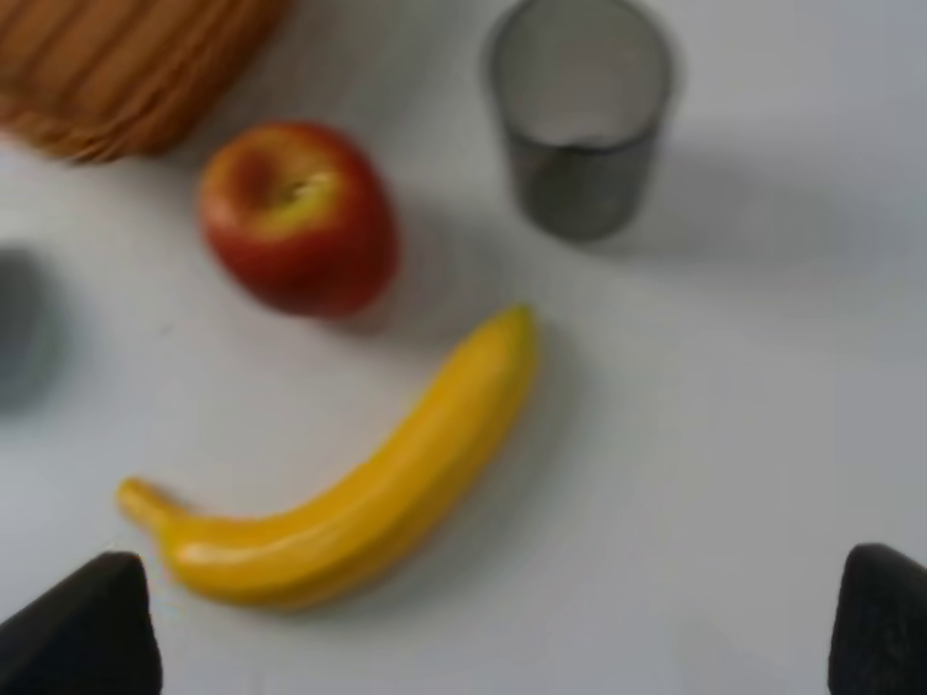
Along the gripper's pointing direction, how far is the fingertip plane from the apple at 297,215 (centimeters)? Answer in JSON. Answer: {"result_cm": 22.9}
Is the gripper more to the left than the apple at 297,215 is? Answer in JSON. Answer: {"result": false}
